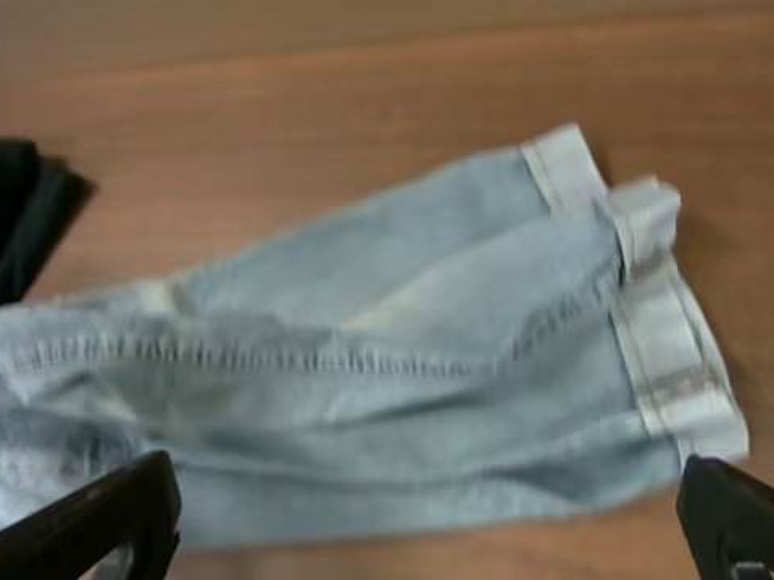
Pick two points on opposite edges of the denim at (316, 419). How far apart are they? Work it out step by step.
Real size ≈ 18.5 cm
Edge pixels: (265, 243), (350, 536)
Apparent size = √((350 - 265)² + (536 - 243)²) = 305 px
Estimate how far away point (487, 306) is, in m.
0.269
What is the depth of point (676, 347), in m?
0.246
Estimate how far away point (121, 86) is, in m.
0.475
